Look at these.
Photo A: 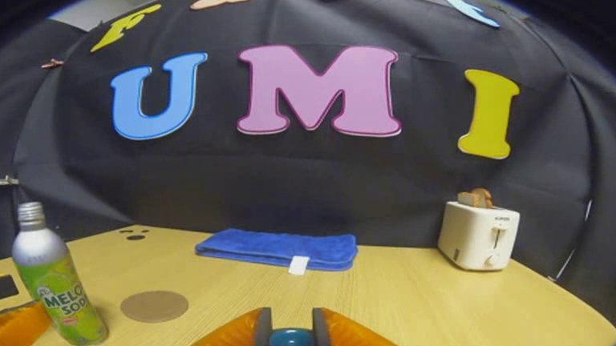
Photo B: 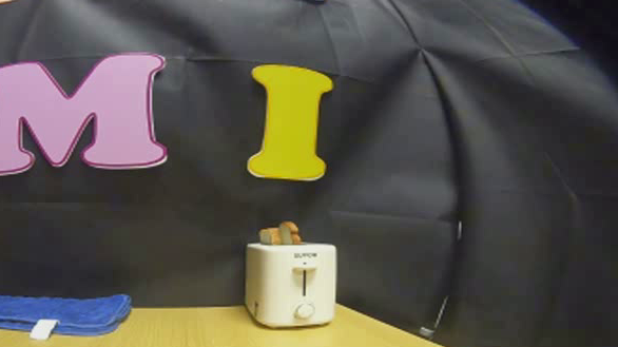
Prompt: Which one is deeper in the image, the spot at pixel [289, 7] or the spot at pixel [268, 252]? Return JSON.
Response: {"estimate": "spot at pixel [289, 7]"}

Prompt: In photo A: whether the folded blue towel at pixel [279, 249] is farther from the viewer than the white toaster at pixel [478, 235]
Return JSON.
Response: {"estimate": true}

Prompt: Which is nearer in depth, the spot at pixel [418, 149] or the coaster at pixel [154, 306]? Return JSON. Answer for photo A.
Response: {"estimate": "coaster at pixel [154, 306]"}

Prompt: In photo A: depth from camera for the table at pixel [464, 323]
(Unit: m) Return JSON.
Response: {"estimate_m": 0.247}

